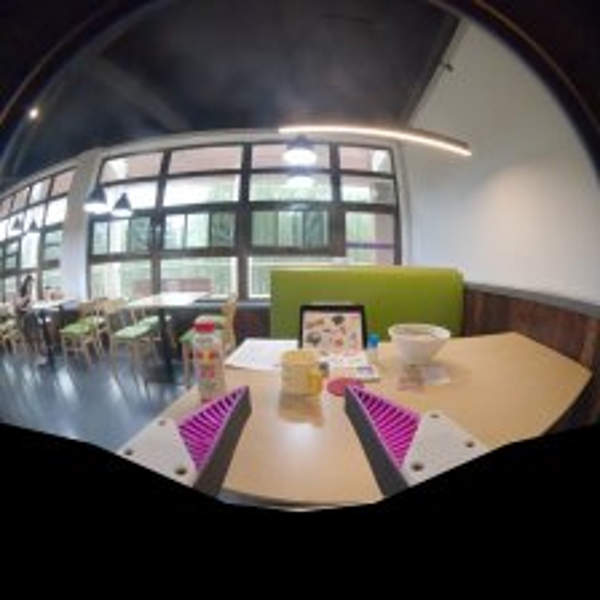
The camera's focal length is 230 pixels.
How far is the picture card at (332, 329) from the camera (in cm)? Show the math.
True size ≈ 22.7 cm
Endpoints: (301, 329), (365, 329)
Size in the image = 365 - 301 = 64 px
Distance from the camera = focal length × true size / size in the image = 230 × 22.7 / 64 = 81.6 cm
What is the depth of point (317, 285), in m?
1.356
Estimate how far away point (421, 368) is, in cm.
57.4
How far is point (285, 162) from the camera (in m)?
2.900
